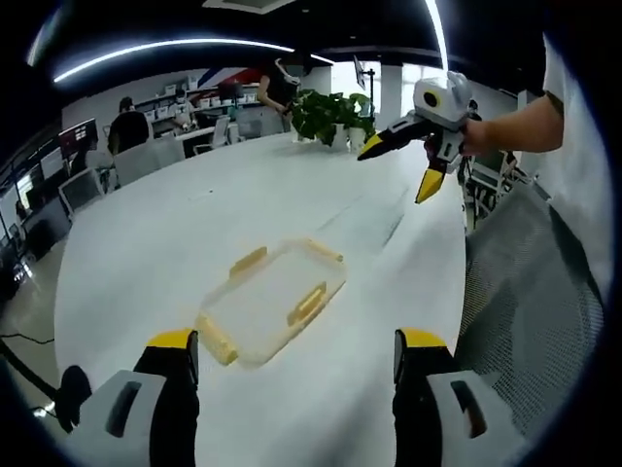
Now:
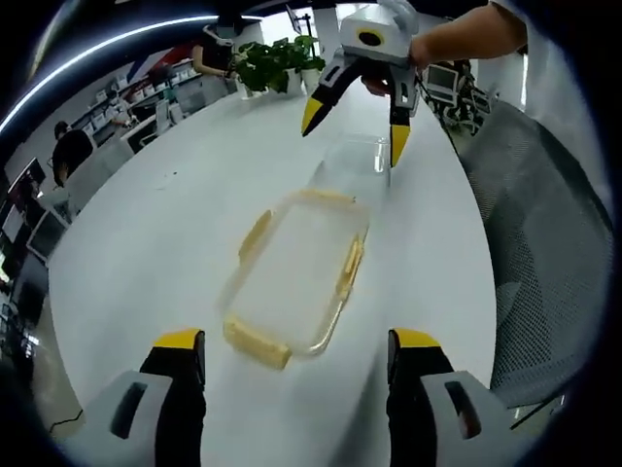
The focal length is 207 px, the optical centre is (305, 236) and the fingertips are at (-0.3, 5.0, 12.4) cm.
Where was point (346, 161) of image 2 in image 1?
[353, 223]
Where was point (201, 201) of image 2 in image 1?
[222, 223]
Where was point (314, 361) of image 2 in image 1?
[257, 368]
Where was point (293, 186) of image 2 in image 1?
[298, 232]
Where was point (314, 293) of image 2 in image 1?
[275, 319]
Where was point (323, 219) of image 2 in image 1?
[311, 267]
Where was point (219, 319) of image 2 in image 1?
[196, 313]
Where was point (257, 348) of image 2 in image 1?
[212, 341]
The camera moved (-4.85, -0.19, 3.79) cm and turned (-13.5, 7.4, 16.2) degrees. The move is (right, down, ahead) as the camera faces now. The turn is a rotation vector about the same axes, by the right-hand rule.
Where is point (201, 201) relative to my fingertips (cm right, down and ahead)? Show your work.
Same point in image 1: (222, 223)
Lens distortion: too large to triangulate
Depth ≈ 29.8 cm
Right of the camera ≈ -16.6 cm
Down from the camera ≈ -5.5 cm
From the fingertips = (right, down, depth) − fingertips = (-16.6, -5.5, 29.8) − (-0.3, 5.0, 12.4) = (-16.3, -10.5, 17.4) cm
If I closed now, would that point be between the fingertips? no
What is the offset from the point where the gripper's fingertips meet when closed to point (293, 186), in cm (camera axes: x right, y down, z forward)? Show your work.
Same point in image 1: (298, 232)
Lens distortion: small
With the camera's turn undone = (298, 232) rotated by (13.5, -7.4, -16.2) degrees = (263, 188)
Parallax in x = 263 − 293 = -30 px
Pixels from centre = 263 − 305 = -42 px
Depth = (focal length × move right − pixels from centre × move ahead) / parallax = (207 × (-4.85) − (-42) × 3.79) / (-30) = (-1003.95 − (-159.18)) / (-30) = -844.77 / (-30) = 28.2 cm
Right of the camera ≈ -1.7 cm
Down from the camera ≈ -6.9 cm
From the fingertips = (right, down, depth) − fingertips = (-1.7, -6.9, 28.2) − (-0.3, 5.0, 12.4) = (-1.4, -11.9, 15.8) cm
If I closed now, would that point be between the fingertips? no
